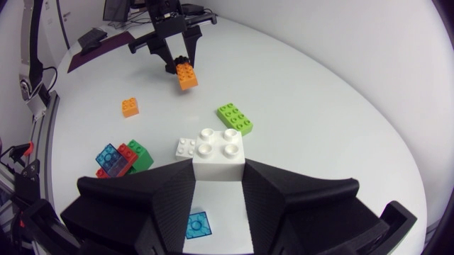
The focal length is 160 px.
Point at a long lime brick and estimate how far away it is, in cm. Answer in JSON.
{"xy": [234, 119], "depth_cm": 27.2}
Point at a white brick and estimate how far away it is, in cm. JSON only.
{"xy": [218, 160], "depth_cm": 9.4}
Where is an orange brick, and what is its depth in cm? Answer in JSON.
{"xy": [185, 71], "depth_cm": 29.7}
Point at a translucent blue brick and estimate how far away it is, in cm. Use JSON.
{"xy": [199, 229], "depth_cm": 15.6}
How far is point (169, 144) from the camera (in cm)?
25.4
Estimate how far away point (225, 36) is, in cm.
59.3
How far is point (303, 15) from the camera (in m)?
0.47
